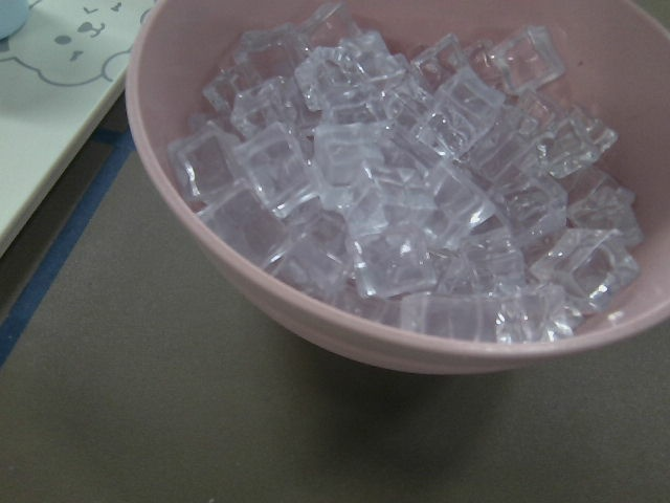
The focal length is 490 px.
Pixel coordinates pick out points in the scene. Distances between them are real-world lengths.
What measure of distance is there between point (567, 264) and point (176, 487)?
0.161m

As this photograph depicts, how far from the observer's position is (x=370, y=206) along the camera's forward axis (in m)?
0.171

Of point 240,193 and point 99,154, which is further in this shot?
point 99,154

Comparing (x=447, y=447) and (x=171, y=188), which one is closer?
(x=171, y=188)

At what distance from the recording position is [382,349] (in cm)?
12.4

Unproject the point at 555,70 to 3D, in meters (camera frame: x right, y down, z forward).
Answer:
(0.100, -0.083, 0.221)

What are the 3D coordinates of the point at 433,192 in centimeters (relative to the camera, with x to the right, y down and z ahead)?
(3.7, -2.3, 18.2)

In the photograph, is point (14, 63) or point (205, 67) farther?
point (14, 63)

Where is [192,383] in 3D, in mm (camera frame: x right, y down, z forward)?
(-58, 52, 197)

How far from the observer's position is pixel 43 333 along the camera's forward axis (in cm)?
20.2

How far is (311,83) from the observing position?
194 mm

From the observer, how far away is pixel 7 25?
28.5cm

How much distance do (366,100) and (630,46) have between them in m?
0.112

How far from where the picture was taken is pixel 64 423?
18.5 cm

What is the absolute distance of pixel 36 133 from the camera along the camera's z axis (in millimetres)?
254

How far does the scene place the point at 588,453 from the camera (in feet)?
0.649

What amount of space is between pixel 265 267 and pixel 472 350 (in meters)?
0.067

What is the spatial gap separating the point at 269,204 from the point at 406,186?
5.2 cm

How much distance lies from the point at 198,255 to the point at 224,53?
3.52 inches

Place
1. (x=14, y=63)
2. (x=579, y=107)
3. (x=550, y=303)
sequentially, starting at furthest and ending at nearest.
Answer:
(x=14, y=63)
(x=579, y=107)
(x=550, y=303)

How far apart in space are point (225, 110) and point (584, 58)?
0.159 m

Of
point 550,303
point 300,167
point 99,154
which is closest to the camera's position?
point 550,303

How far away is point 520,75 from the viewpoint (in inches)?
8.76
